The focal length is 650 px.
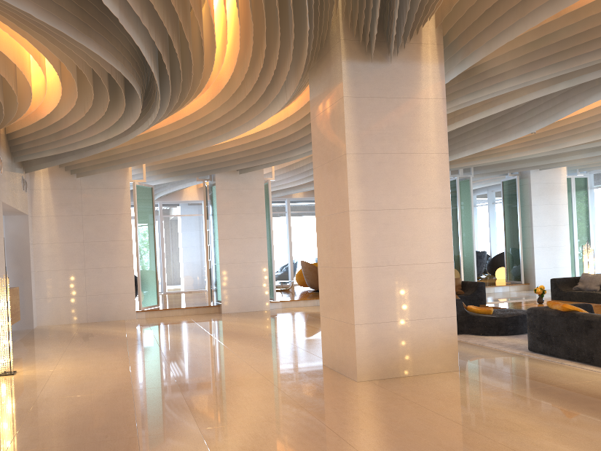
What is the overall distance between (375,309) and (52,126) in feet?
24.0

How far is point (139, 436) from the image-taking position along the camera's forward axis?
17.3ft

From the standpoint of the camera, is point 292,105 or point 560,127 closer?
point 292,105

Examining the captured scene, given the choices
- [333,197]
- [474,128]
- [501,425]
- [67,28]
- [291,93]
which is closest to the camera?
[501,425]

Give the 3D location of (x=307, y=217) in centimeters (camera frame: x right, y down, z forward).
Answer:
(25, -30, 2498)

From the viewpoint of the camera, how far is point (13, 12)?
5769mm

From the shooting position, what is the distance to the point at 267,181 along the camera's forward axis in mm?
17096

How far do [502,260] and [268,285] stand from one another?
33.4 feet

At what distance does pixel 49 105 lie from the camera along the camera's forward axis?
10.6m

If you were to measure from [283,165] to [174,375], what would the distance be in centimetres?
1078

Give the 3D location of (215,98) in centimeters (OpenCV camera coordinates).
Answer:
(-136, -204, 1055)

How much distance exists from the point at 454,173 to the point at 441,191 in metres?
12.6

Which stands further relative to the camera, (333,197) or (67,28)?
(333,197)

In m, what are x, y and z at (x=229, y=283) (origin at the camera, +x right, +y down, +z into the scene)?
(-1.79, 1.48, 16.31)

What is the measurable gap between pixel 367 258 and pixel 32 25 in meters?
4.14

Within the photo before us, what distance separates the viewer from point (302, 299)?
1718cm

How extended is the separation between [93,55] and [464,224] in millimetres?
14088

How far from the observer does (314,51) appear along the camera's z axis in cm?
730

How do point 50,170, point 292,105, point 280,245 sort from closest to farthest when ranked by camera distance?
point 292,105
point 50,170
point 280,245

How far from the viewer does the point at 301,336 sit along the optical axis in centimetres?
1100

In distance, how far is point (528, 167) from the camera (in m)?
18.7

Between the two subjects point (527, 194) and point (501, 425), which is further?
point (527, 194)

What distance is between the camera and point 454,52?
7.57 metres
